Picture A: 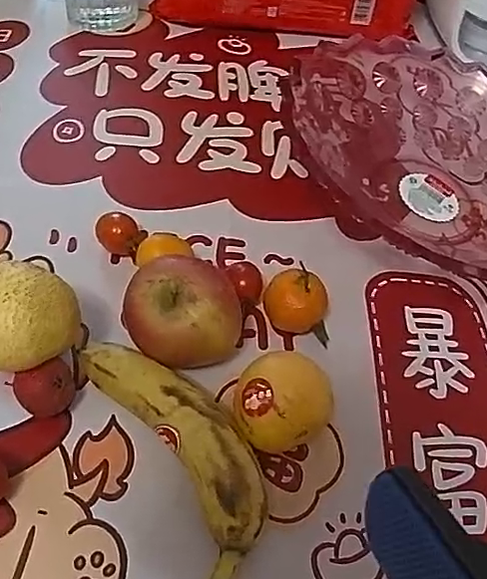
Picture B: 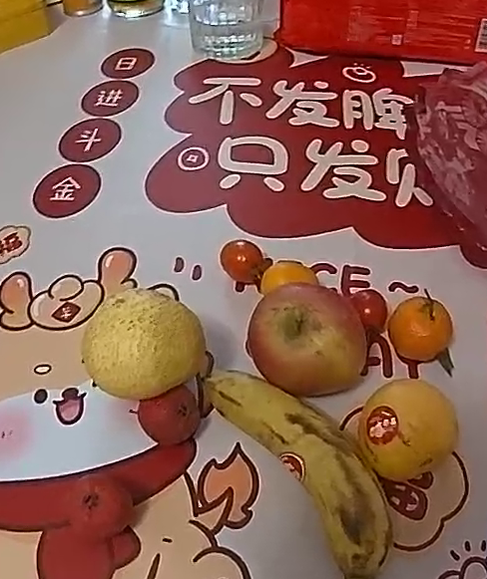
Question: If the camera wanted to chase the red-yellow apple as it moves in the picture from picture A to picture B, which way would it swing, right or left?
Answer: right

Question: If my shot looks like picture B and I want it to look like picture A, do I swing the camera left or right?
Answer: right

